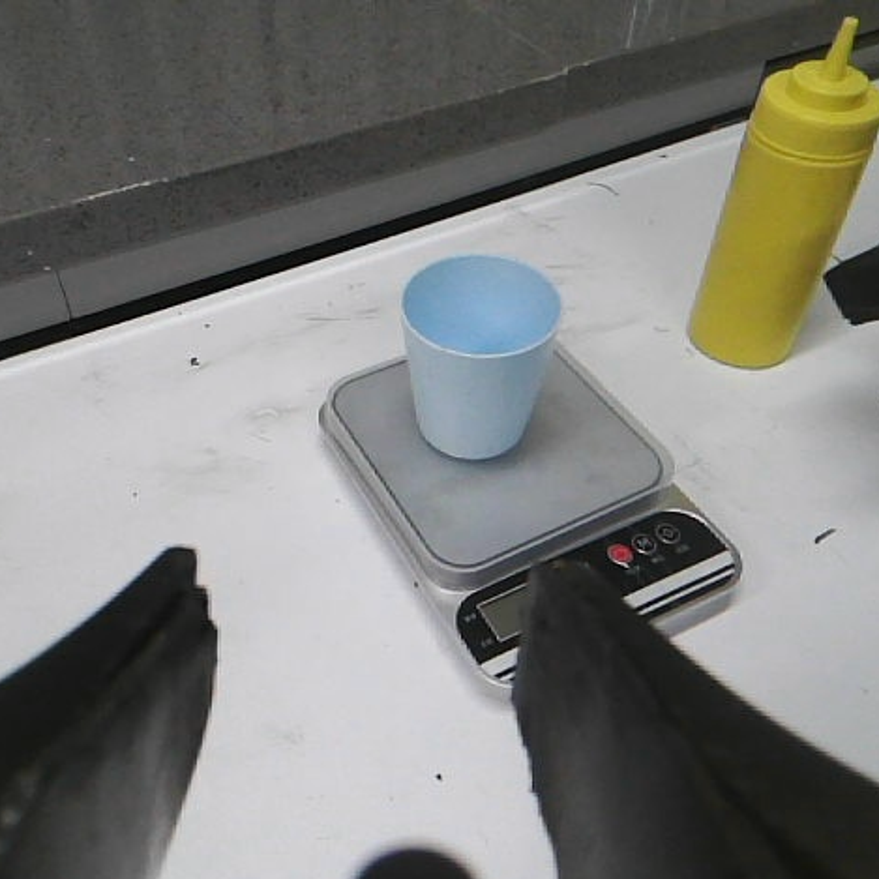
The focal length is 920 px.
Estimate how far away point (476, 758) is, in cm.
39.4
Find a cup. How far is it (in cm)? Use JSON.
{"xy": [478, 313], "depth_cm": 46.1}
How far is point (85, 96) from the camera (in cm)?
56.7
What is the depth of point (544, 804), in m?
0.112
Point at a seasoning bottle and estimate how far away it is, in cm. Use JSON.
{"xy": [819, 111], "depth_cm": 45.6}
